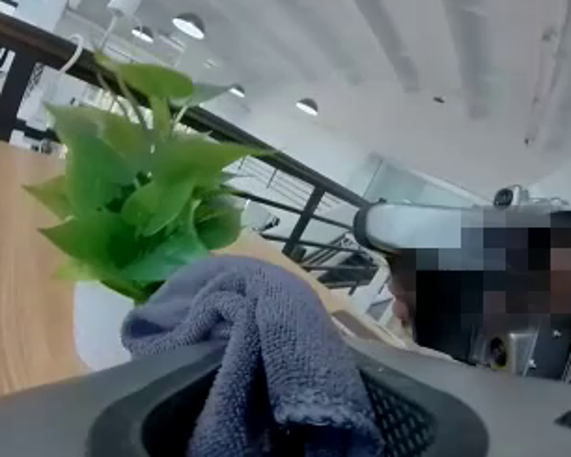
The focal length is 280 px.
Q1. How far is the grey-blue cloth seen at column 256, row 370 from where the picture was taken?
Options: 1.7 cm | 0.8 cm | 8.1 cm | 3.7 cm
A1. 8.1 cm

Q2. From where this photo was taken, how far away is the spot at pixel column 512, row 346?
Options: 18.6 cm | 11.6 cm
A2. 11.6 cm

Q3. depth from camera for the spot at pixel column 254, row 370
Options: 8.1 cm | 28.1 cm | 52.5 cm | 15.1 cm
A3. 8.1 cm

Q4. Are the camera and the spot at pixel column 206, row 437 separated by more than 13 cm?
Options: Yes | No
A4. No

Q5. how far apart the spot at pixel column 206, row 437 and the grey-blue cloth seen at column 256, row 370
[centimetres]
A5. 2.4 cm

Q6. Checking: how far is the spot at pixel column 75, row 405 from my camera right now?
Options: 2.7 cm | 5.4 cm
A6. 5.4 cm

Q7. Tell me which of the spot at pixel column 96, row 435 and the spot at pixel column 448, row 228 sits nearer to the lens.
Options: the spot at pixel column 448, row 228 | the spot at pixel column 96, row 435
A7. the spot at pixel column 96, row 435

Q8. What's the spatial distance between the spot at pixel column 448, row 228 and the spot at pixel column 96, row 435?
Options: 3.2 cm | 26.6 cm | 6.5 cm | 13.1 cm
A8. 13.1 cm

